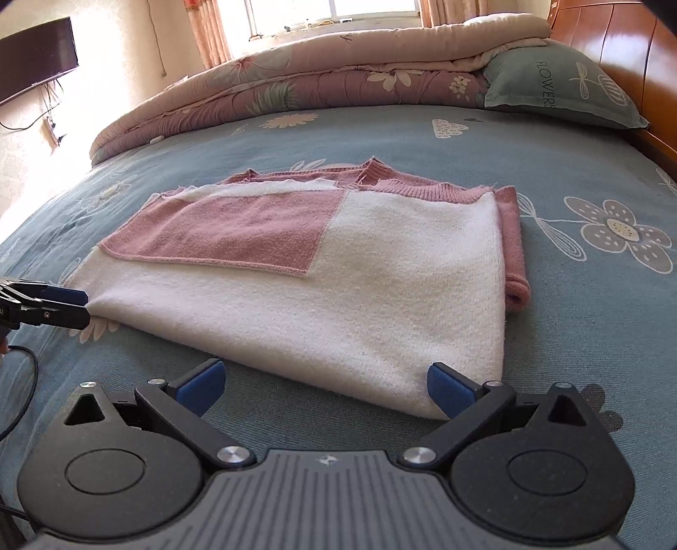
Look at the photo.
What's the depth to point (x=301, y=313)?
Its depth is about 199 mm.
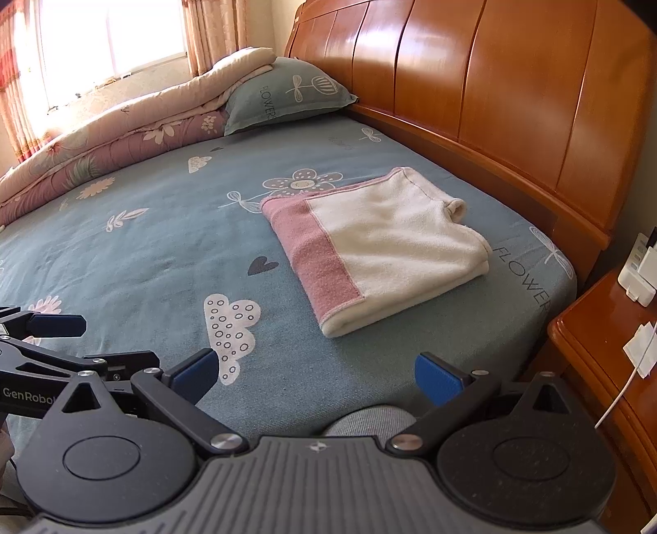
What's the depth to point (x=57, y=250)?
Its depth is about 521 mm.
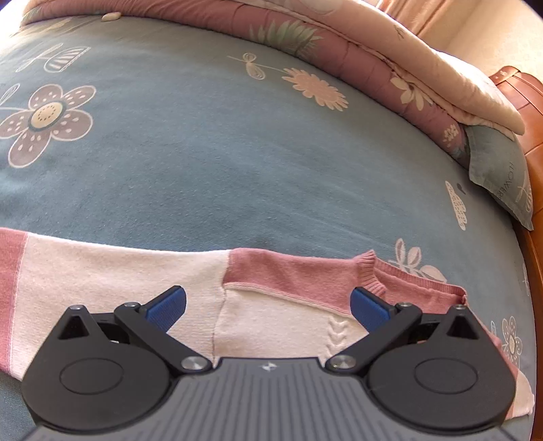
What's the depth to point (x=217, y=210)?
Its depth is about 232 mm.
